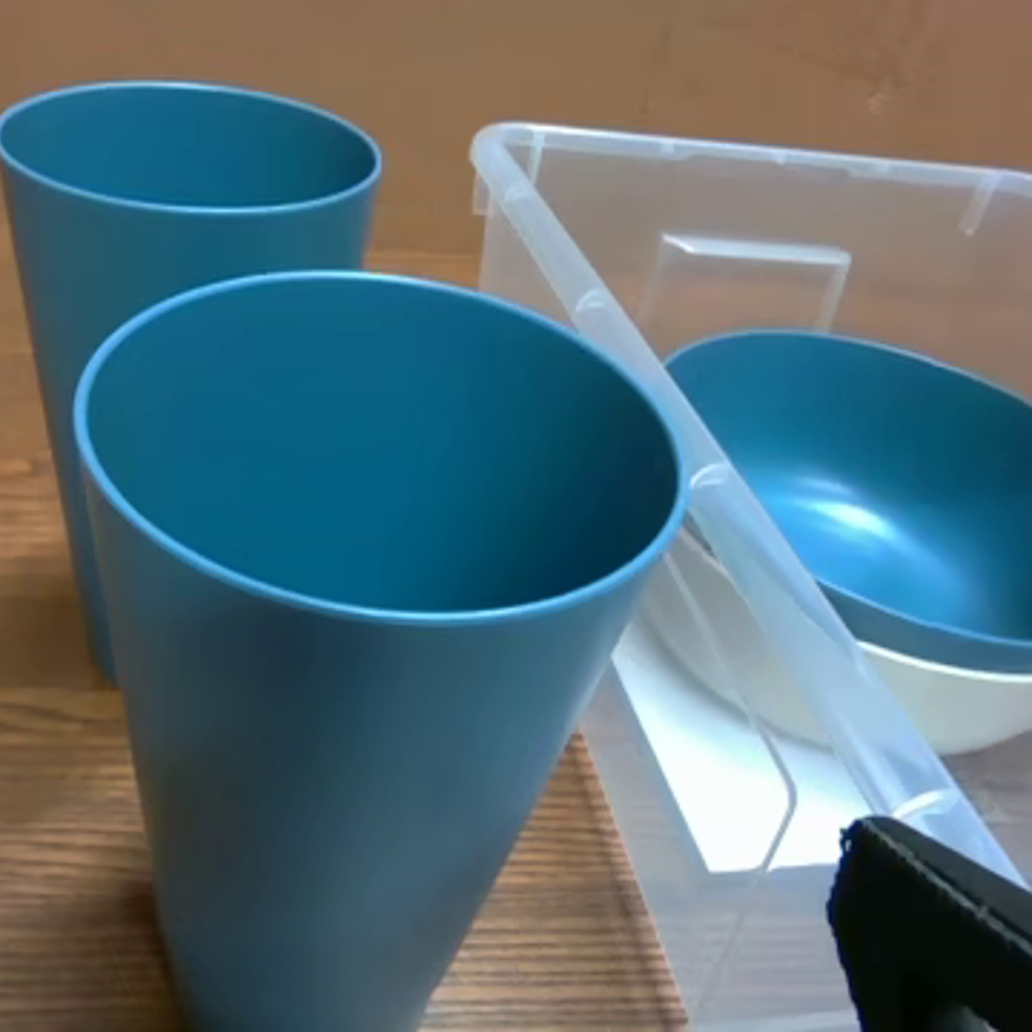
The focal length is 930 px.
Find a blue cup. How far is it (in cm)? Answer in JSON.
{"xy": [382, 577], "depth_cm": 21.2}
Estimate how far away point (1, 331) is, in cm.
46.2
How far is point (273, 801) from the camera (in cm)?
14.1
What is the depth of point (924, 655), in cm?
26.3
